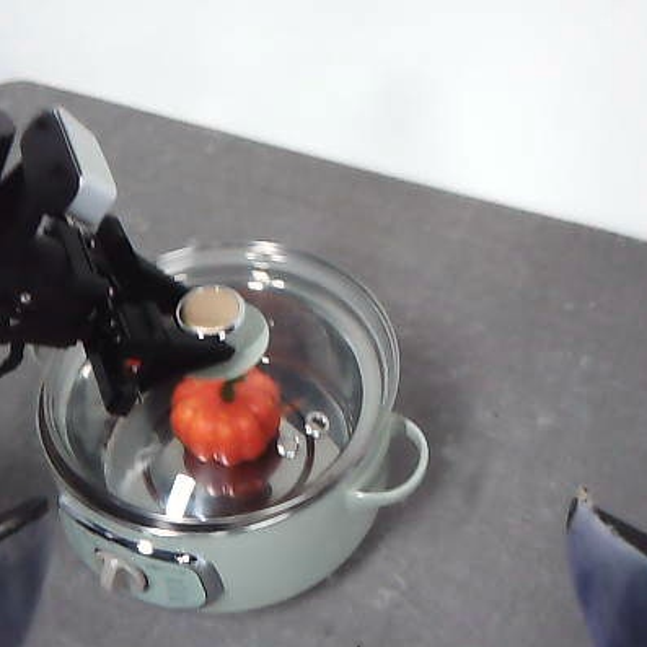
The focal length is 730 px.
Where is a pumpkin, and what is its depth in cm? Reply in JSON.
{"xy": [225, 419], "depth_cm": 51.9}
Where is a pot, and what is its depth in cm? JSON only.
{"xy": [178, 532], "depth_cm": 42.9}
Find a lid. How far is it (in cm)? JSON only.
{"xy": [330, 357], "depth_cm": 54.3}
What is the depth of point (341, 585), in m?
0.550
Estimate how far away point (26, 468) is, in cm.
61.6
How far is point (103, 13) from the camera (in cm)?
88.8
